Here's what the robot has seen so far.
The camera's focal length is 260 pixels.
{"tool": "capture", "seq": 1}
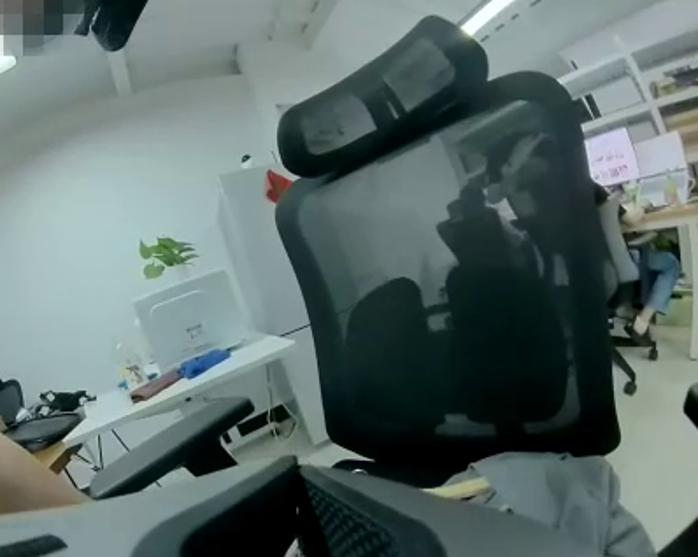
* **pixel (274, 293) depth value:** 118.4cm
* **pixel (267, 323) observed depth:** 115.6cm
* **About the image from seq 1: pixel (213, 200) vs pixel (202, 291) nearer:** pixel (202, 291)
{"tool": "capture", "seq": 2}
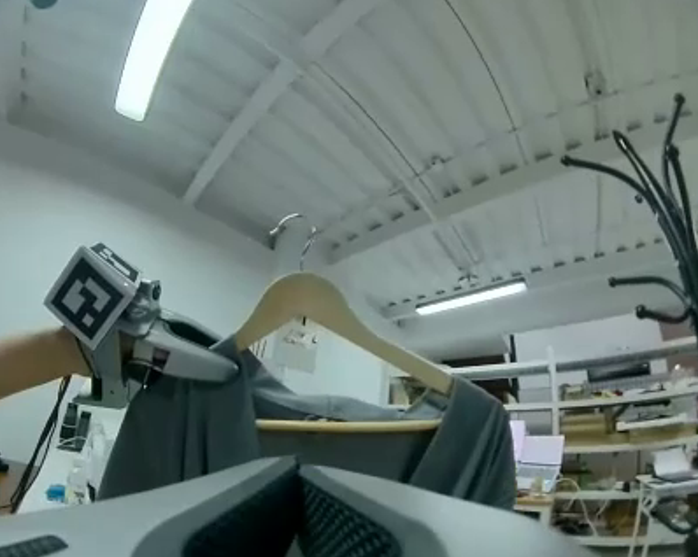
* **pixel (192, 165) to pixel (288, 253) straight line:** 108.7cm
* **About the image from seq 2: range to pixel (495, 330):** 324.0cm
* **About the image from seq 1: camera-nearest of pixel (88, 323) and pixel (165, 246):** pixel (165, 246)
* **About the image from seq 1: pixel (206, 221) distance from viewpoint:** 155.4cm
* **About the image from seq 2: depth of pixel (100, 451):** 45.5cm
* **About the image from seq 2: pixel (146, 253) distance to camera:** 153.3cm
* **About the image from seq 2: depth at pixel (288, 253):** 235.5cm
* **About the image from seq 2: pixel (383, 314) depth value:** 369.6cm
